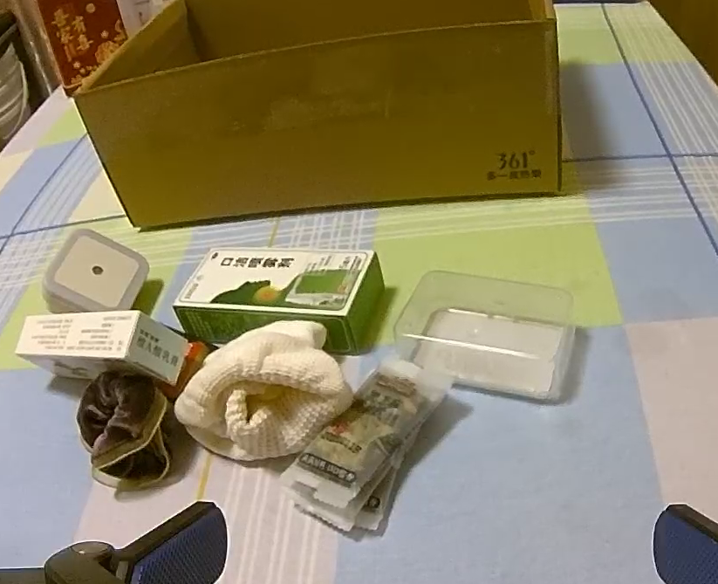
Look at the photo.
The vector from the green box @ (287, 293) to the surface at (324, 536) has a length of 14 centimetres.
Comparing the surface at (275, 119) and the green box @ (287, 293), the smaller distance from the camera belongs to the green box @ (287, 293).
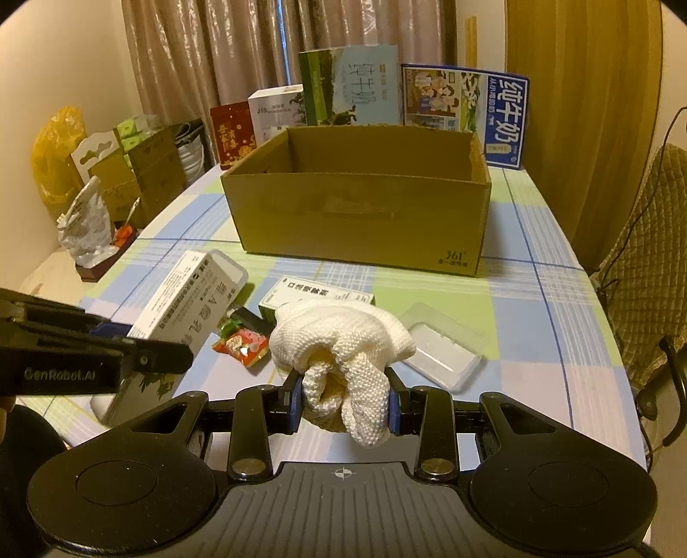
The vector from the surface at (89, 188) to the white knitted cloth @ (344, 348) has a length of 133 centimetres.
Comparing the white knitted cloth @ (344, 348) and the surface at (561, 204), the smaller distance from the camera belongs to the white knitted cloth @ (344, 348).
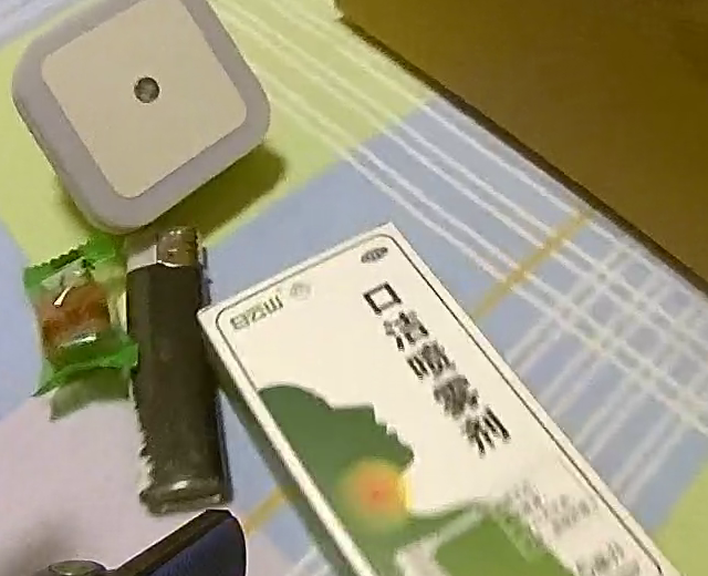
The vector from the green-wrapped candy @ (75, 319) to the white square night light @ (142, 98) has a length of 6 centimetres.
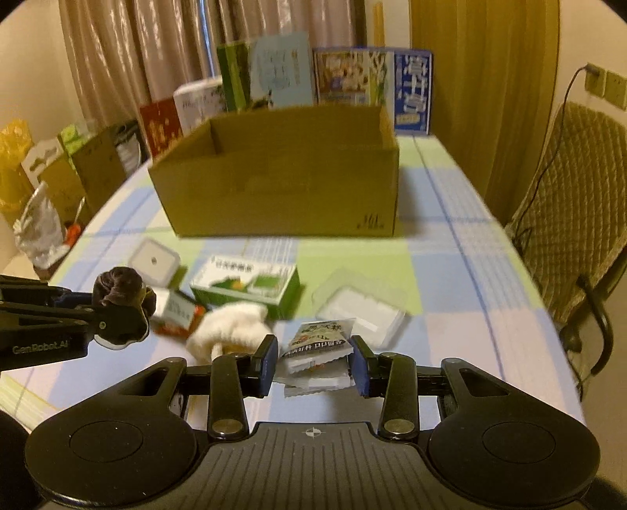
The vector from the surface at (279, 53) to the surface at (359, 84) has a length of 20 centimetres.
